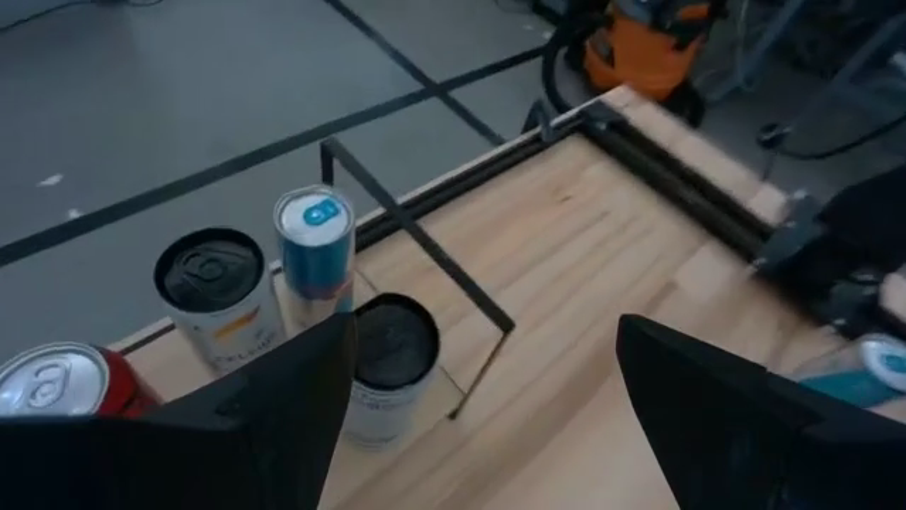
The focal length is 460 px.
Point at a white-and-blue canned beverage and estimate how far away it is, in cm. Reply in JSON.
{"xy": [313, 211], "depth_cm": 30.5}
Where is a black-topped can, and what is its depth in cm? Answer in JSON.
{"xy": [213, 275], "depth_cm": 24.3}
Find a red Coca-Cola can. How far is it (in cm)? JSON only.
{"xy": [67, 377], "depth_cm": 23.2}
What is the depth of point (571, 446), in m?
0.426
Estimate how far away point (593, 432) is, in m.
0.438
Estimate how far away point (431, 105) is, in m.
2.044
